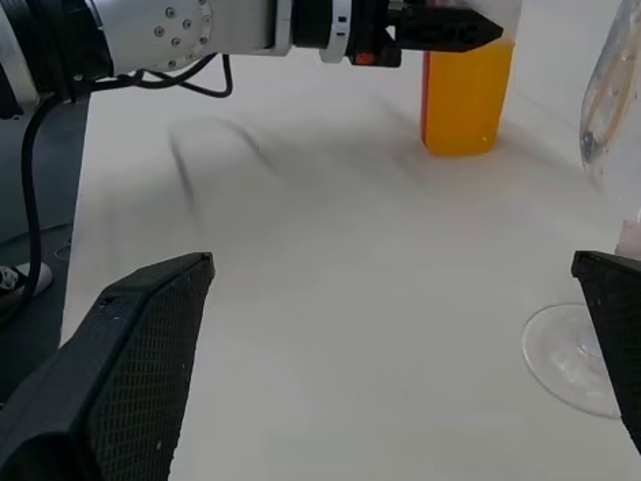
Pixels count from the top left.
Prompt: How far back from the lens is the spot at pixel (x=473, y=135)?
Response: 40.3 centimetres

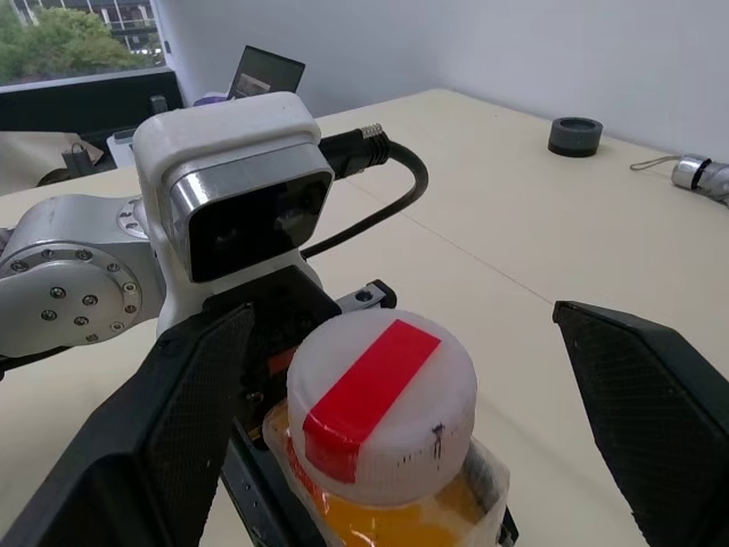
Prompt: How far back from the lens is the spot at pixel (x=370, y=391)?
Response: 9.4 centimetres

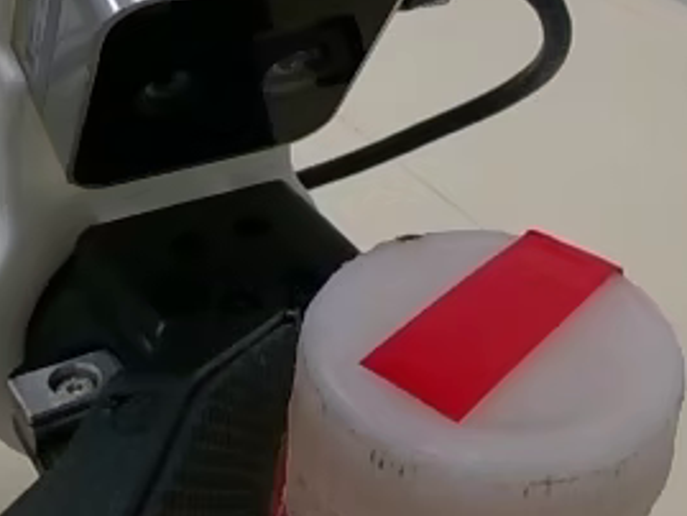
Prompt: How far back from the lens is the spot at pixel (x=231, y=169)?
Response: 17.4 centimetres

